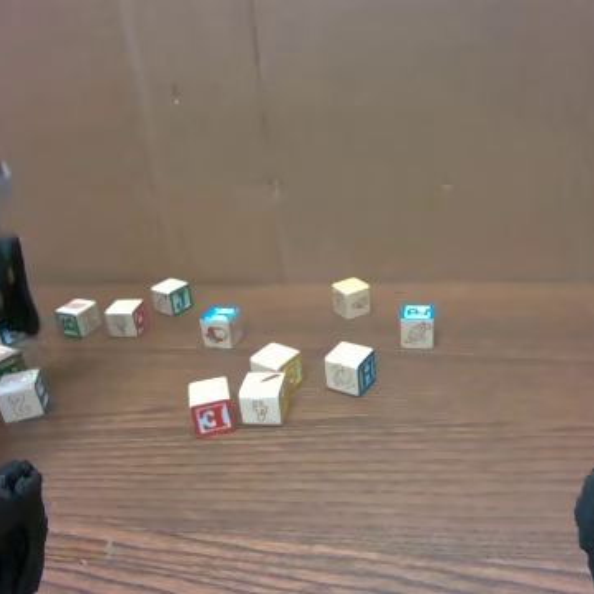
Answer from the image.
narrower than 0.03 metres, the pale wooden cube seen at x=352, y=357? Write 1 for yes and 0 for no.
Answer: 0
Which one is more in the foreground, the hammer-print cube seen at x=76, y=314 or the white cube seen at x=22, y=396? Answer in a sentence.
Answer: Between the hammer-print cube seen at x=76, y=314 and the white cube seen at x=22, y=396, the one closer to the camera is the white cube.
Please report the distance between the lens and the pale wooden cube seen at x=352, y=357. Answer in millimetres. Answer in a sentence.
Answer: The range from the camera to the pale wooden cube seen at x=352, y=357 is 433 millimetres.
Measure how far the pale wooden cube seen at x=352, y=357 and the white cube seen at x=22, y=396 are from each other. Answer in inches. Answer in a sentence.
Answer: The actual distance between the pale wooden cube seen at x=352, y=357 and the white cube seen at x=22, y=396 is close to 11 inches.
